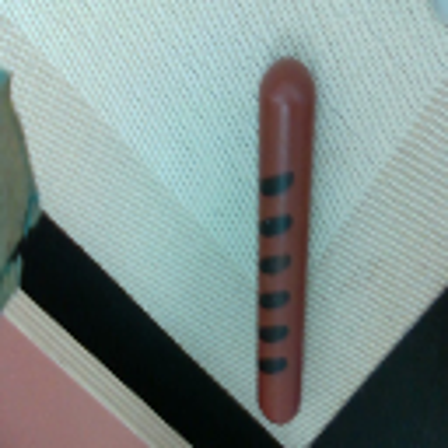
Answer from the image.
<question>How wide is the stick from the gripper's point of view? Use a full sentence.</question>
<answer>The real-world width of the stick is close to 1.6 centimeters.</answer>
